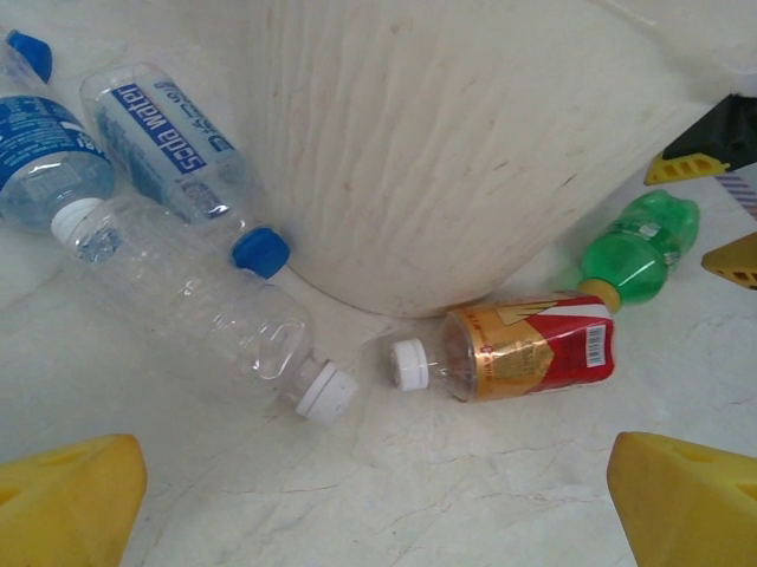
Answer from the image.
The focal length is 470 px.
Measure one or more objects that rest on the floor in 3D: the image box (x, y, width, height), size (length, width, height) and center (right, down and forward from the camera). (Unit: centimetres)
1. clear plastic bottle: [51, 191, 306, 232]; [17.7, 5.1, 5.7]; [-9.4, 1.8, 24.9] cm
2. orange red labeled bottle: [392, 292, 222, 110]; [12.3, 5.3, 7.0]; [7.1, 4.3, 28.3] cm

